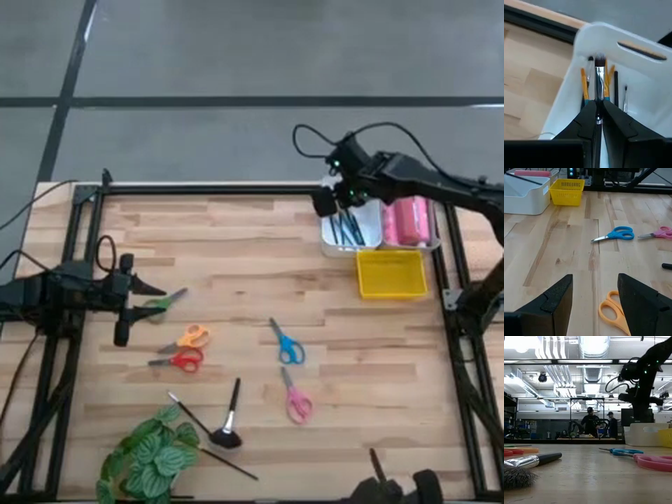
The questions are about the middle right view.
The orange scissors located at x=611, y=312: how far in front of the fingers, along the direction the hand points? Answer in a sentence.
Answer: Along the tool axis, the orange scissors located at x=611, y=312 sits beyond the tool tip by 8.2 centimetres.
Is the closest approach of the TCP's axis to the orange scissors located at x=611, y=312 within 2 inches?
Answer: No.
